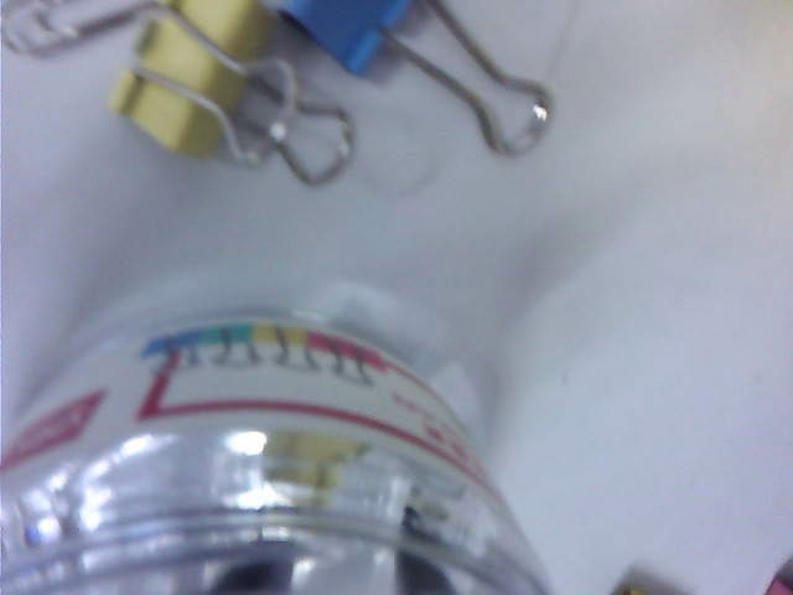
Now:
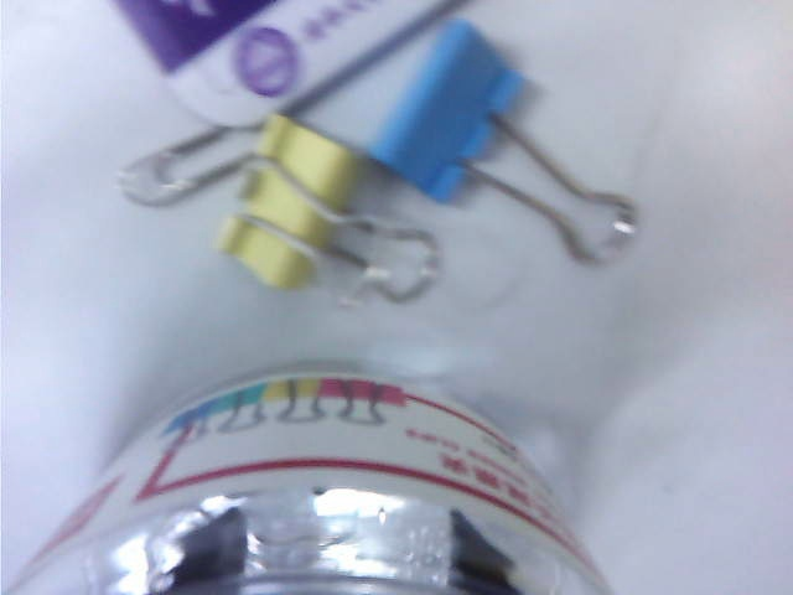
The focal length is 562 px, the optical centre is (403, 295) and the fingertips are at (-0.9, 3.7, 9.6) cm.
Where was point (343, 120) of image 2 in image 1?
out of view
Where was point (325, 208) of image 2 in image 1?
[232, 60]
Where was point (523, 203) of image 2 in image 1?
[442, 84]
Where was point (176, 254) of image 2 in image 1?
[62, 113]
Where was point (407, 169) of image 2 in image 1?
[322, 30]
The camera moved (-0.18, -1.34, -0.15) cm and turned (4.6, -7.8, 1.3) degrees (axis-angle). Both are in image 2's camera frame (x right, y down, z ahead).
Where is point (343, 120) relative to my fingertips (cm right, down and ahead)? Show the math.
Match in image 1: out of view, so can't triangulate
Depth ≈ 9.8 cm
Right of the camera = (x - centre x) * depth / focal length = (343 - 403) * 9.8 / 562 = -1.0 cm
Down from the camera = (y - centre y) * depth / focal length = (120 - 295) * 9.8 / 562 = -3.1 cm
Offset = (right, down, depth) - fingertips = (-1.0, -3.1, 9.8) - (-0.9, 3.7, 9.6) = (-0.1, -6.8, 0.2) cm
If I closed now, would that point be between the fingertips? no
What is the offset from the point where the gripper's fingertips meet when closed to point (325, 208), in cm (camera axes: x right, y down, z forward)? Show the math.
Match in image 1: (232, 60)
Lens distortion: small
With the camera's turn undone = (232, 60) rotated by (-4.6, 7.8, -1.3) degrees = (312, 121)
Shift in y = 121 - 208 = -87 px
Pixels from centre = 121 - 295 = -174 px
Depth = (focal length * move down - pixels from centre * move ahead) / shift = (562 * (-1.34) - (-174) * (-0.15)) / (-87) = (-753.08 - 26.1) / (-87) = -779.18 / (-87) = 9.0 cm
Right of the camera = (x - centre x) * depth / focal length = (325 - 403) * 9.0 / 562 = -1.2 cm
Down from the camera = (y - centre y) * depth / focal length = (208 - 295) * 9.0 / 562 = -1.4 cm
Offset = (right, down, depth) - fingertips = (-1.2, -1.4, 9.0) - (-0.9, 3.7, 9.6) = (-0.3, -5.1, -0.6) cm
If I closed now, would that point be between the fingertips? no
